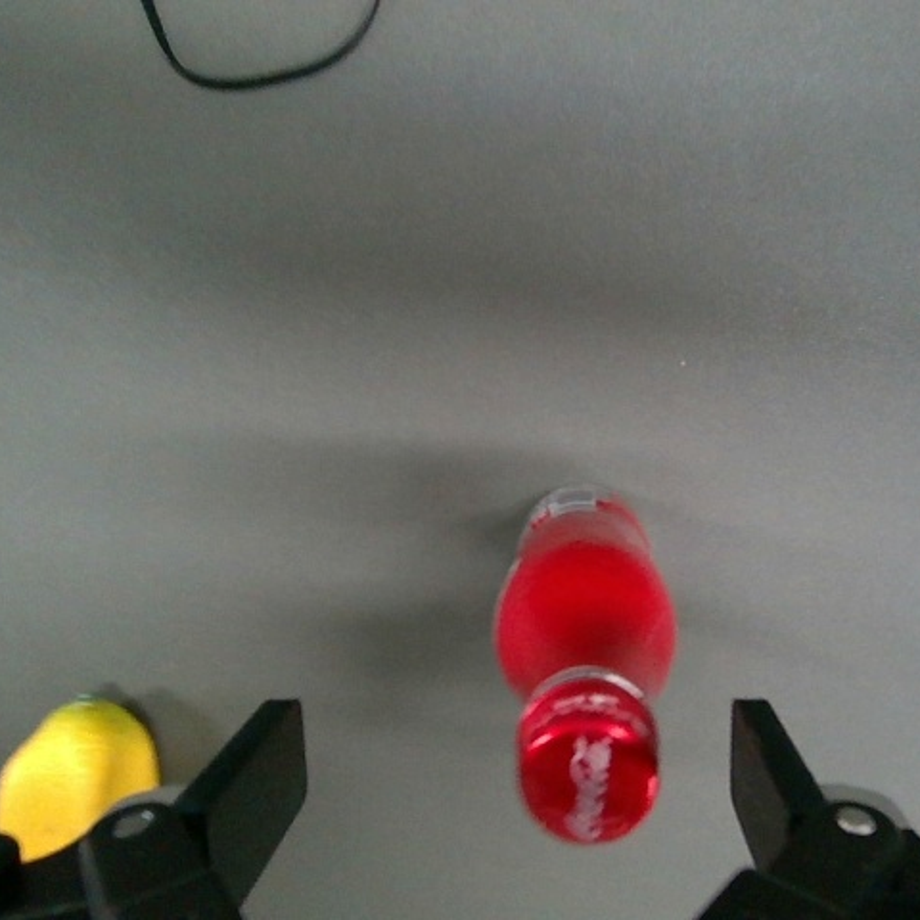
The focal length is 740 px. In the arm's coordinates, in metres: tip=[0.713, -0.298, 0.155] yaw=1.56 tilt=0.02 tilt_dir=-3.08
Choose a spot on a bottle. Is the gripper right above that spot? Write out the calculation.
Bottle: pixel (587, 631)
Going straight down, the gripper lands at: (513, 684)
Error right in the picture ≈ 0.018 m
Error up in the picture ≈ 0.012 m
Picture right, in the arm's axes = (cos(yaw), sin(yaw)) = (cos(1.56), sin(1.56)) = (0.011, 1.000)
Picture up, in the arm's axes = (-sin(yaw), cos(yaw)) = (-1.000, 0.011)
Move = error right × picture right + error up × picture up = 0.018 × (0.011, 1.000) + 0.012 × (-1.000, 0.011) = (-0.012, 0.018) m
Target = tip + move = (0.713, -0.298) + (-0.012, 0.018) = (0.701, -0.280) m
Distance to move = √((-0.012)² + 0.018²) = 0.022 m
Lined up (within 0.02 m)? 0.022 ≥ 0.02, so no
